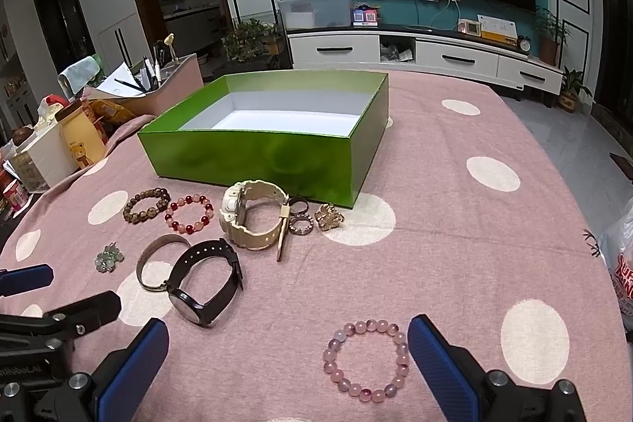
Question: Give me the width of the cream watch at 243,191, please.
Answer: 5.8cm.

Question: How far is the box at 323,156 located from the cream watch at 243,191?
Answer: 7.9cm.

Question: Where along the depth axis is the black watch at 189,307, counting from the camera?
Answer: 18.3cm.

